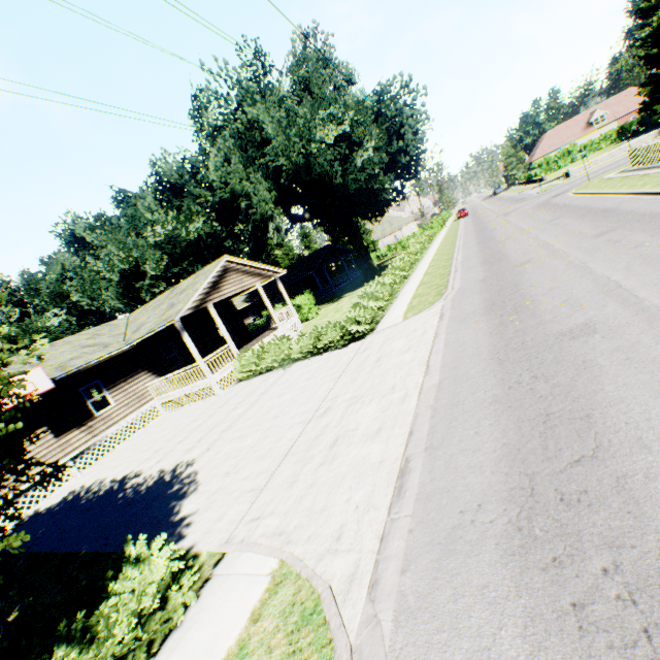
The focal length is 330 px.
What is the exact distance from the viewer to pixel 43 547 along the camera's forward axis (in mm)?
9656

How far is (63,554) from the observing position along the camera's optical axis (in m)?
8.62

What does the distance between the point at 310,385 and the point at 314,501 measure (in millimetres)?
6336

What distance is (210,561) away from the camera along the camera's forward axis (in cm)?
558

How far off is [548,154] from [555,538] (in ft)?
296

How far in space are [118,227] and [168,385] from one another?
1477 inches

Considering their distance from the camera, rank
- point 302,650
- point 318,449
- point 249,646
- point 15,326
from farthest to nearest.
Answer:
point 15,326, point 318,449, point 249,646, point 302,650

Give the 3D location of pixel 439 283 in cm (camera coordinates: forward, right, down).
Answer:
(1747, 581, -248)

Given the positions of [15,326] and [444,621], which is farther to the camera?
[15,326]

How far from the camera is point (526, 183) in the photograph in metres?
62.8

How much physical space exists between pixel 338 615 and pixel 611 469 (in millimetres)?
3589

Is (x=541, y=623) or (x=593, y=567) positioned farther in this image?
(x=593, y=567)

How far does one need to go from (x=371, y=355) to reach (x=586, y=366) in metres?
6.73

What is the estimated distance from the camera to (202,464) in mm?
9859

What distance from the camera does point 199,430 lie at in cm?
1327

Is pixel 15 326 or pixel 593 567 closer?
pixel 593 567

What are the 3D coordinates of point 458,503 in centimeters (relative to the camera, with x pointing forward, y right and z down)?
(445, 173, 234)

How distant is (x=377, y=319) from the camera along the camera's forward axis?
15.9m

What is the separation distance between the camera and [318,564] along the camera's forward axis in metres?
4.57

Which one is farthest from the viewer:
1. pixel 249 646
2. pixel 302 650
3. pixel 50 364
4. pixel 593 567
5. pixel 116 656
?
pixel 50 364

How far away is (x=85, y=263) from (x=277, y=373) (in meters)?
70.2

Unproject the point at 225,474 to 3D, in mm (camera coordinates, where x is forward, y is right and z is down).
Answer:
(8531, -2706, 3746)

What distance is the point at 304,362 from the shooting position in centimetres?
1558
